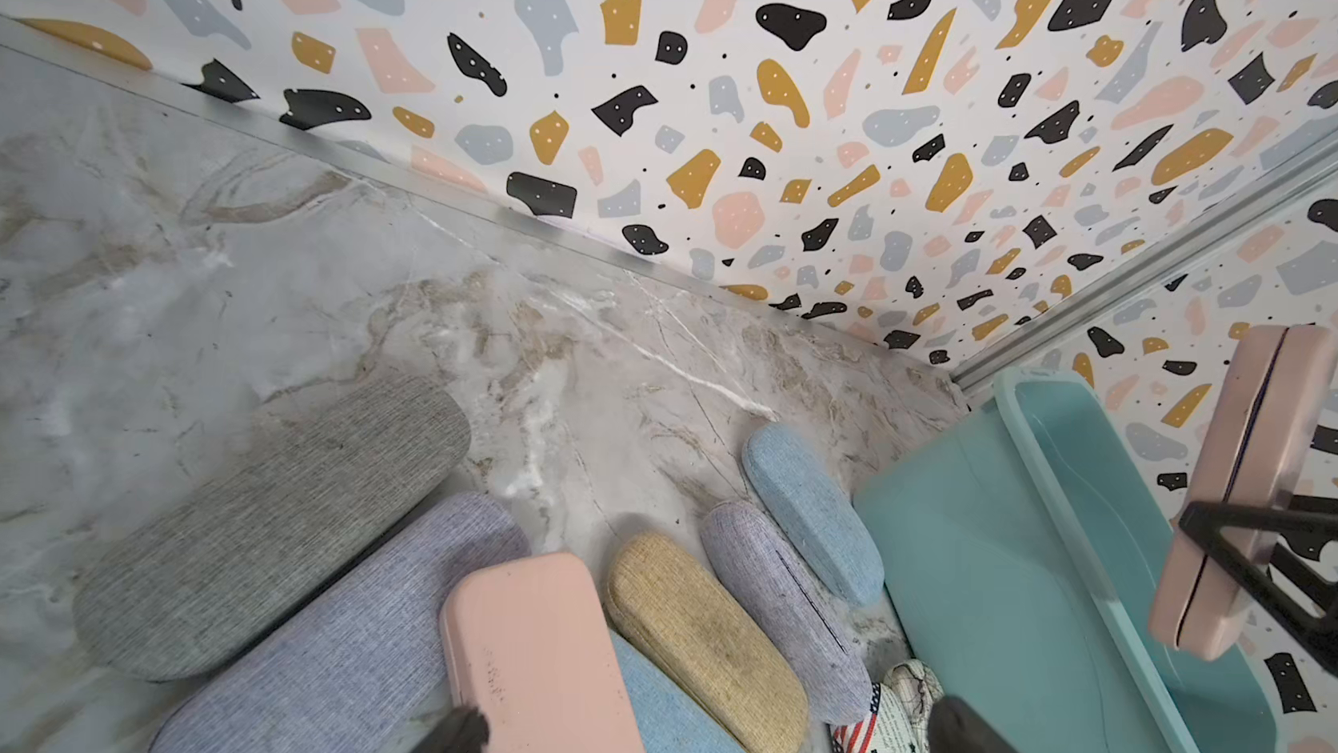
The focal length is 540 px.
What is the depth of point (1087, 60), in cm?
42.0
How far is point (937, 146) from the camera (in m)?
0.466
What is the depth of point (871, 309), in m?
0.649
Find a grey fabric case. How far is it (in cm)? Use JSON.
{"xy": [203, 579], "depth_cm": 20.4}
